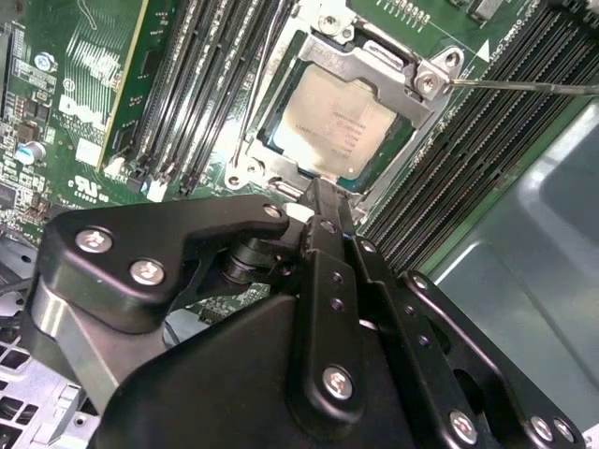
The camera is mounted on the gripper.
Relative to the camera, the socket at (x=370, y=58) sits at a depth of 14.1 cm.
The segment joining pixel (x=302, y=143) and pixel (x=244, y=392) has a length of 12.4 cm.
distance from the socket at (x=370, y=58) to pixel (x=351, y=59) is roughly 0.7 cm
